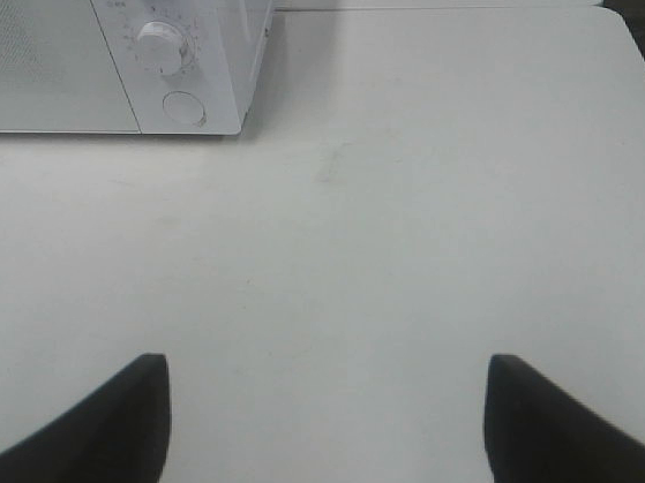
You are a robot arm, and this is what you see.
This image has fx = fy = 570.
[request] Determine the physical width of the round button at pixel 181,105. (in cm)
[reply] 3.6
